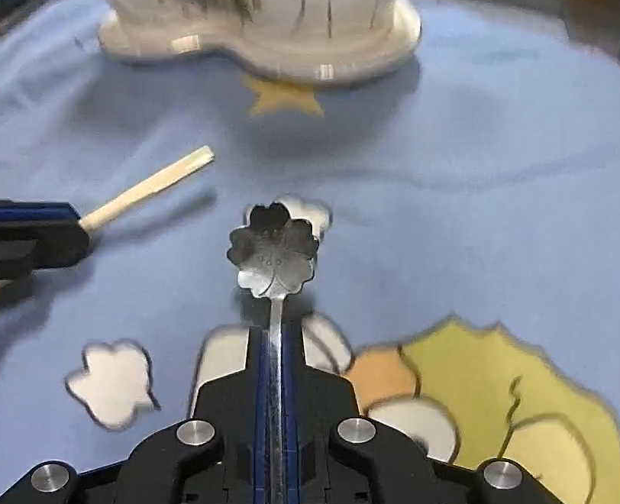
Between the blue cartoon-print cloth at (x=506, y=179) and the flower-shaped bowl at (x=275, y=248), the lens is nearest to the flower-shaped bowl.
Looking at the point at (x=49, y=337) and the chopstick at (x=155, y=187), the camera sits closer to the point at (x=49, y=337).
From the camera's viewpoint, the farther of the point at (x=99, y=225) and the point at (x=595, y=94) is the point at (x=595, y=94).
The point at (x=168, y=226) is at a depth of 6.6 inches.
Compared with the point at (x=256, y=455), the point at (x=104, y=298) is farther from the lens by 2.9 inches.
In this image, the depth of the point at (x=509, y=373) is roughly 5.1 inches.
